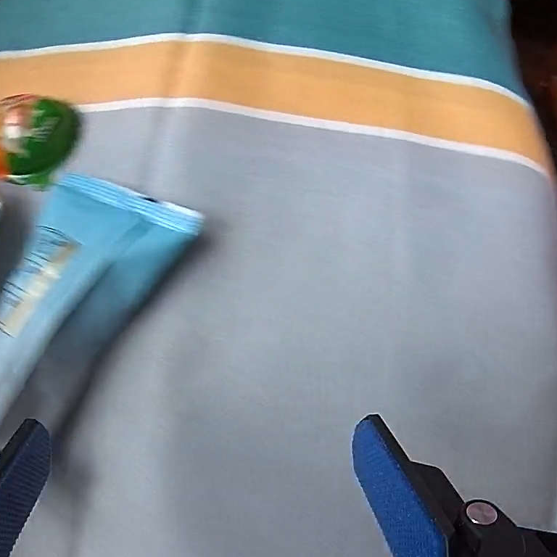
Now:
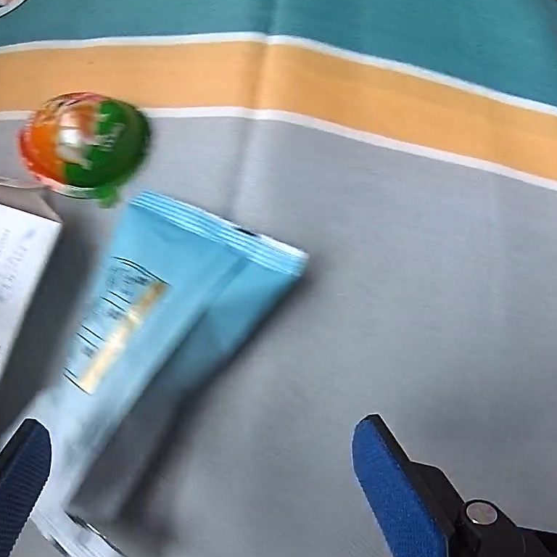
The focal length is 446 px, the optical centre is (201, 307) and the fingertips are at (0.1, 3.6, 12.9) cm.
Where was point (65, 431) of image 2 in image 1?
out of view
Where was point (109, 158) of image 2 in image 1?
[45, 148]
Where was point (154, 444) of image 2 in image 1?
[72, 391]
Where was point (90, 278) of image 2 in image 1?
[23, 249]
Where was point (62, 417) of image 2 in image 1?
out of view
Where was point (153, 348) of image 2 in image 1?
[63, 296]
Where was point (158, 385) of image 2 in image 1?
[70, 330]
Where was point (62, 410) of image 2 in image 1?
out of view
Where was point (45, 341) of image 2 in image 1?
out of view
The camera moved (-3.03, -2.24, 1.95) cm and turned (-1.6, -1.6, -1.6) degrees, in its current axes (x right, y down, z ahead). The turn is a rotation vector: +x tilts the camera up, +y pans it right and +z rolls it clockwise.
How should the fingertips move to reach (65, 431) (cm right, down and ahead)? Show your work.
In image 1: out of view, so can't triangulate
Depth by eye ~ 13.6 cm
Right of the camera ~ -4.4 cm
Down from the camera ~ 4.0 cm
From the fingertips = (right, down, depth) - fingertips = (-4.4, 4.0, 13.6) - (0.1, 3.6, 12.9) = (-4.5, 0.4, 0.7) cm
Between the fingers? maybe
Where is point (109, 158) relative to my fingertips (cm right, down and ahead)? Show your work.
In image 1: (45, 148)
Lens distortion: too large to triangulate
Depth by eye ~ 17.6 cm
Right of the camera ~ -3.8 cm
Down from the camera ~ -6.2 cm
From the fingertips = (right, down, depth) - fingertips = (-3.8, -6.2, 17.6) - (0.1, 3.6, 12.9) = (-3.9, -9.8, 4.7) cm
Between the fingers? no
